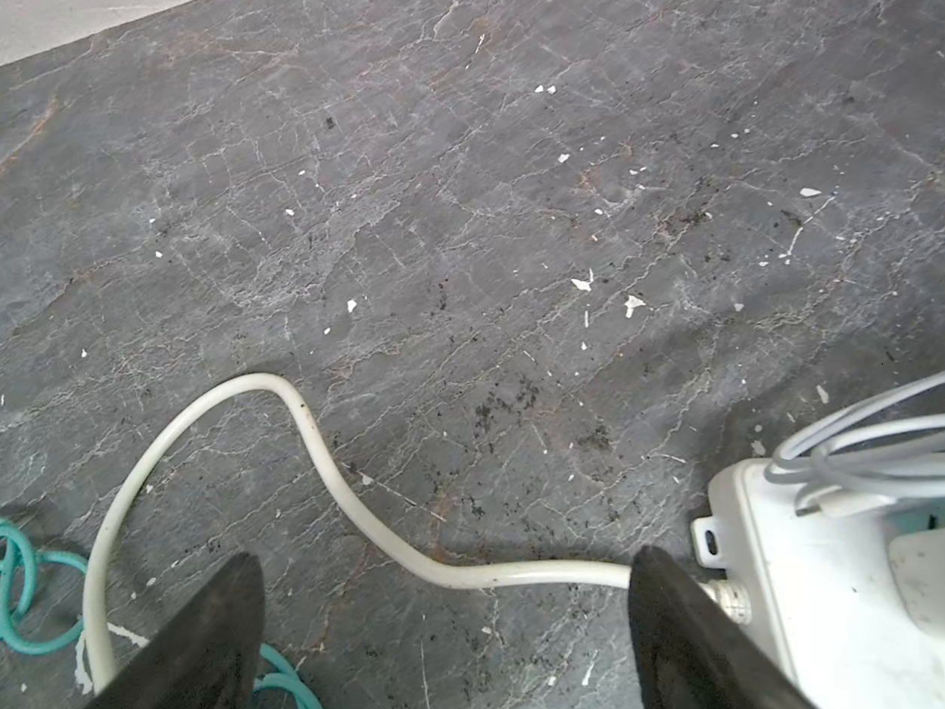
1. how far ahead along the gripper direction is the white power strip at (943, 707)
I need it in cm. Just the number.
1.6
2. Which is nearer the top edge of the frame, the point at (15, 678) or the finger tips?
the finger tips
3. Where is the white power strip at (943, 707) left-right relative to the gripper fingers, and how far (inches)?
5.4 right
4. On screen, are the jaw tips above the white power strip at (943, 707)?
yes
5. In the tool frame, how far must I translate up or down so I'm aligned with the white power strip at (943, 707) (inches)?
2.8 down
